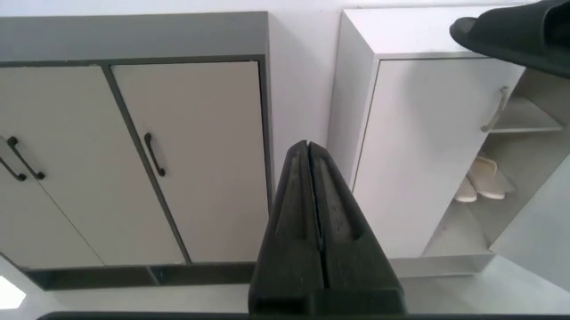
[request] Check which of the point at (35, 267) and the point at (356, 95) is farther from the camera.
Options: the point at (35, 267) | the point at (356, 95)
[reply] the point at (35, 267)
[request] How far off is the point at (162, 228) from whoever took this picture?
Options: 1482 millimeters | 751 millimeters
[reply] 751 millimeters
[request] Distance of the point at (556, 185) from the lens?
Options: 1373 millimeters | 5538 millimeters | 684 millimeters | 2757 millimeters
[reply] 684 millimeters
[request] Answer this for the image: the point at (228, 112) closer to the camera than the point at (71, 297)?
Options: No | Yes
[reply] Yes
[request] Distance of the point at (221, 24) from the lens?
Options: 582 millimeters | 392 millimeters
[reply] 582 millimeters
